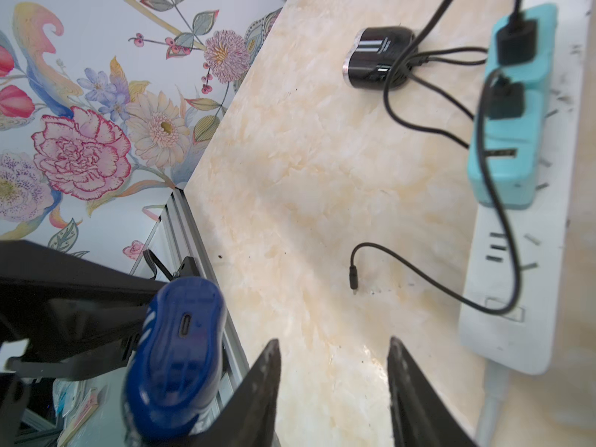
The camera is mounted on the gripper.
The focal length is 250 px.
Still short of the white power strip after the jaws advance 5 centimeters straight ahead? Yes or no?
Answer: no
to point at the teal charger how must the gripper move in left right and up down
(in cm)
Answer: 8.0 right and 6.7 up
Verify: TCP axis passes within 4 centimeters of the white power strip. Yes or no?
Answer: no
